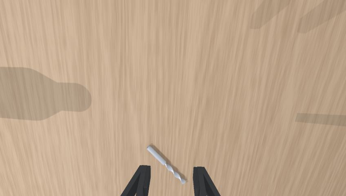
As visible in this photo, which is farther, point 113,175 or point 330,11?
point 113,175

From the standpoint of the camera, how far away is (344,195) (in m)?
0.273

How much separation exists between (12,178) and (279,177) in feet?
1.143

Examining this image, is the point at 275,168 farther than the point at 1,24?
Yes

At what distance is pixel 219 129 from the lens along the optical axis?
0.252 meters

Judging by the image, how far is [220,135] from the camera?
0.835ft

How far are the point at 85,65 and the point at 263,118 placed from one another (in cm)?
20.0

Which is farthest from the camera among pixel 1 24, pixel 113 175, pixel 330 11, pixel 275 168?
pixel 113 175

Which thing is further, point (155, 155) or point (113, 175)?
point (113, 175)

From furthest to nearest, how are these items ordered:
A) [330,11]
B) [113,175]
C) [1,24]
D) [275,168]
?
[113,175], [275,168], [1,24], [330,11]

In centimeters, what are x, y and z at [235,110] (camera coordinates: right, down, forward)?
(6.8, 1.3, 24.2)

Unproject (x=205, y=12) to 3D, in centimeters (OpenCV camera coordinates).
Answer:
(3.0, -8.0, 20.9)

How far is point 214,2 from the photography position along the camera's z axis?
20.5 centimetres

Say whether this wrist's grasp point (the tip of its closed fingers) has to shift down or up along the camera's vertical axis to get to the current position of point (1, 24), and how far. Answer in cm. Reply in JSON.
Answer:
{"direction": "up", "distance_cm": 12.5}

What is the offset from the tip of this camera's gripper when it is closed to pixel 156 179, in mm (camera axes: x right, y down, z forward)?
(-20, 53, 132)

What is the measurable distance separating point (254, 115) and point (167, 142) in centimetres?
10.3

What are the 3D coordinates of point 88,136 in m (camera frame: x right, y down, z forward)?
(-0.101, 0.046, 0.268)

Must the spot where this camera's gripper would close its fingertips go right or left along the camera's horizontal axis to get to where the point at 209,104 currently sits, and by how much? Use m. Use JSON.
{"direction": "right", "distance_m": 0.040}

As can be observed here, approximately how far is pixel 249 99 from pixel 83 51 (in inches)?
7.12

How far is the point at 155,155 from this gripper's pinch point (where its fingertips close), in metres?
0.115

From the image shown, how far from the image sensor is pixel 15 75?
0.246m

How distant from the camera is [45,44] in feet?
0.757

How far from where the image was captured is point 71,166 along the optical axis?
0.940 ft

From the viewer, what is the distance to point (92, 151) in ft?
0.906

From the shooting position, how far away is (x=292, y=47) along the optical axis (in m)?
0.215

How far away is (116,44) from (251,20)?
0.438ft

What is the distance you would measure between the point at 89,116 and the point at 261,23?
20.6 centimetres
